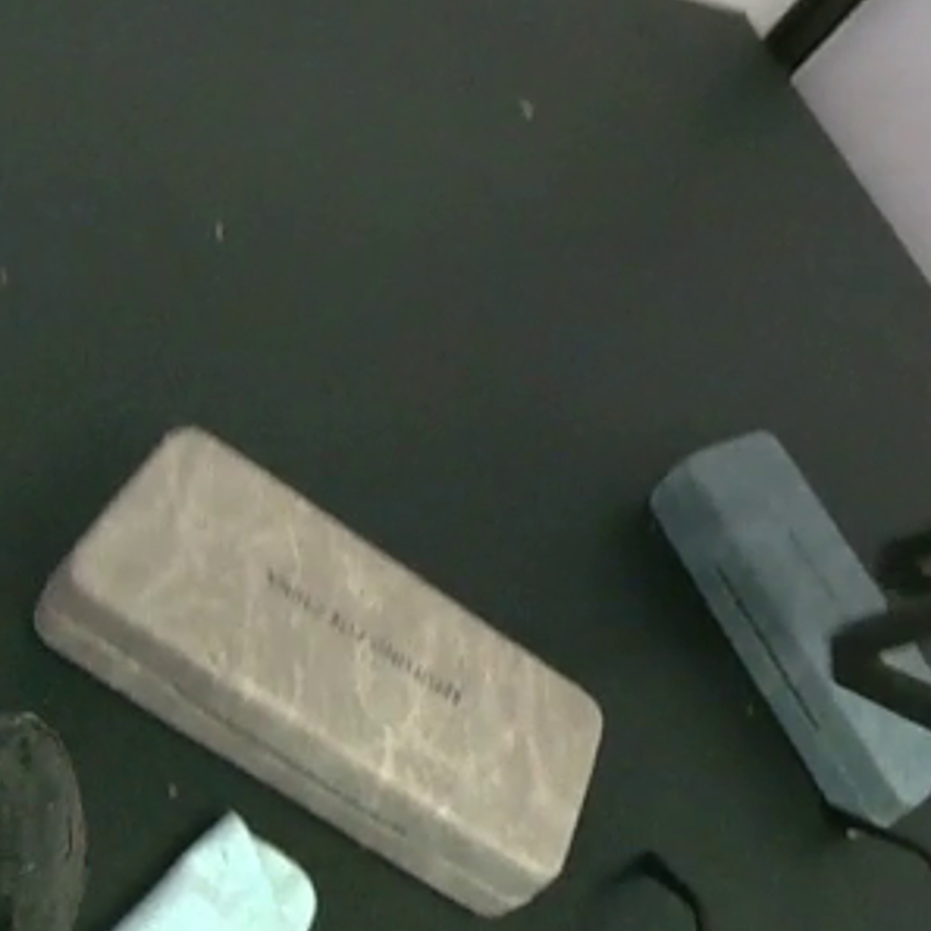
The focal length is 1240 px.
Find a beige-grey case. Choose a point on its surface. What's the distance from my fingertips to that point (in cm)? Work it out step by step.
Where the fingertips would meet: pixel (656, 786), depth ≈ 9.6 cm
Beige-grey case: pixel (217, 600), depth ≈ 32.9 cm
Forward = object depth − fingertip depth = 32.9 − 9.6 = 23.3 cm
Right of the fingertips ≈ -11.6 cm
Down from the fingertips ≈ 3.1 cm
Straight-line distance = √(forward² + right² + down²) = √(23.3² + (-11.6)² + 3.1²) = 26.2 cm
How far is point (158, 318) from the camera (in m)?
0.418
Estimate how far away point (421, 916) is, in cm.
35.0
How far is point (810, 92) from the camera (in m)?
0.977
